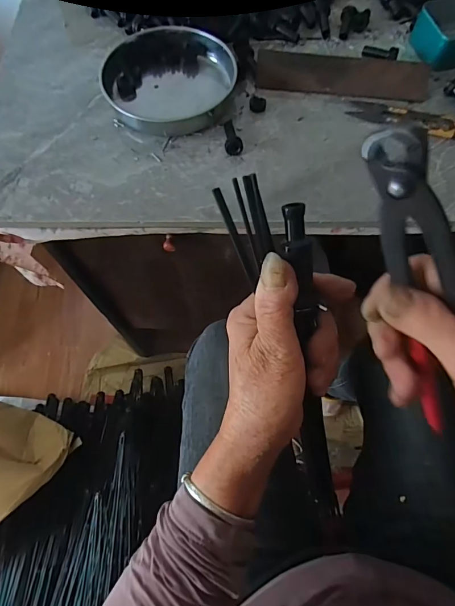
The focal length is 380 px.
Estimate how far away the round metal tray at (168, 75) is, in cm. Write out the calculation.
Edges: (99, 79), (236, 79)
Actual span ≈ 14.8 cm
Apparent span = 236 - 99 = 137 px
Depth = focal length · actual span / apparent span = 380 · 14.8 / 137 = 41.1 cm
